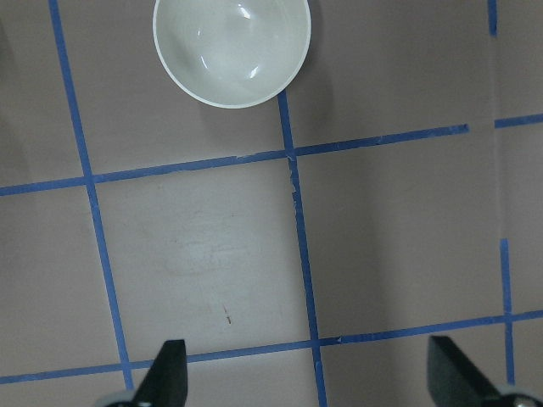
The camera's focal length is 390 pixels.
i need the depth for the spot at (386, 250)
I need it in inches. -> 18.7 in
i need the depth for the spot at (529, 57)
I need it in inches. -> 17.4 in
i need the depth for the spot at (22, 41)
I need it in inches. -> 17.4 in
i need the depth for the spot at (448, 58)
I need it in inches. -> 17.4 in
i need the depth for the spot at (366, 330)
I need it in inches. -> 19.3 in
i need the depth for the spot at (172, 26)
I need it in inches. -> 15.8 in
